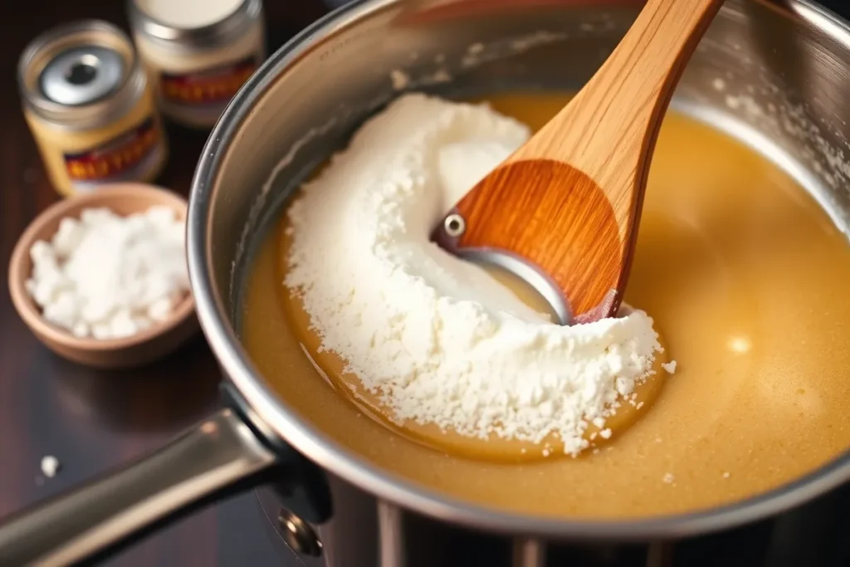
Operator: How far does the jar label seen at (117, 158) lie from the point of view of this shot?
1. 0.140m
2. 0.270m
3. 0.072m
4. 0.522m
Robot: 4
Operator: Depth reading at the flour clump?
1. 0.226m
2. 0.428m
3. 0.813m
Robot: 2
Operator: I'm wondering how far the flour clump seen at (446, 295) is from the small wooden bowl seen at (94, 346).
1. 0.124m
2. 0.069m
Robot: 1
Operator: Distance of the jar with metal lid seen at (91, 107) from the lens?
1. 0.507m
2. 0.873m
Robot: 1
